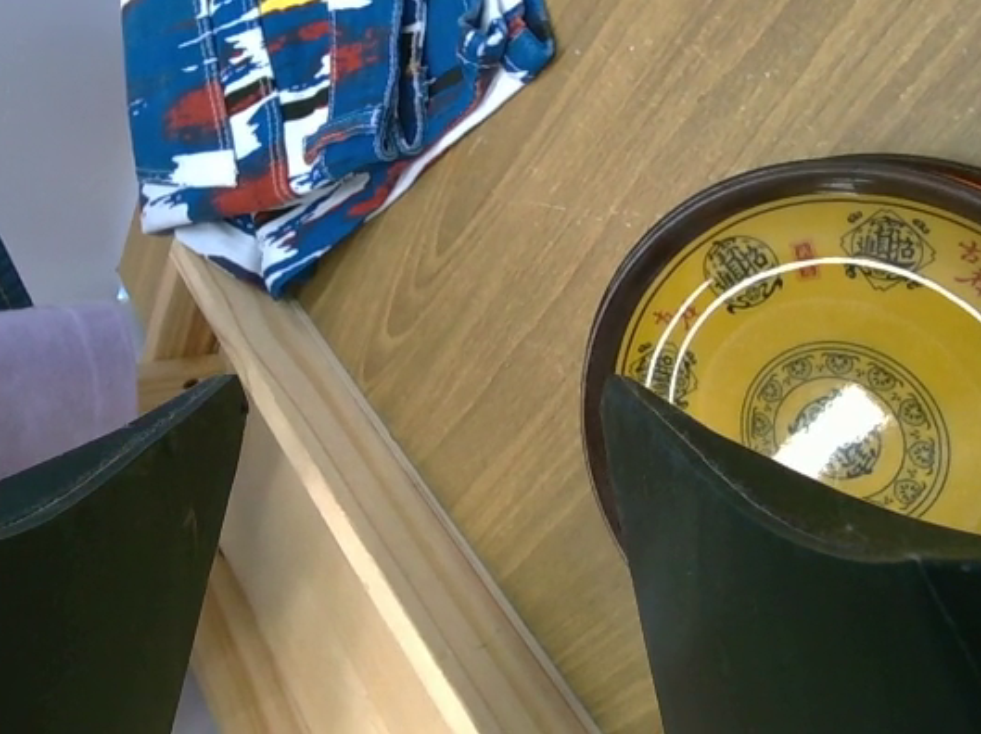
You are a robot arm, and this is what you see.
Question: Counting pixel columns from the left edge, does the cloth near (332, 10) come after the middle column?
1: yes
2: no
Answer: 2

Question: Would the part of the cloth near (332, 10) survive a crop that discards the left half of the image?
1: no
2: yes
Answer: 1

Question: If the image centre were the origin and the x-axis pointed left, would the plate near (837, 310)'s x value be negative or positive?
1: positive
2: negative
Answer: 2

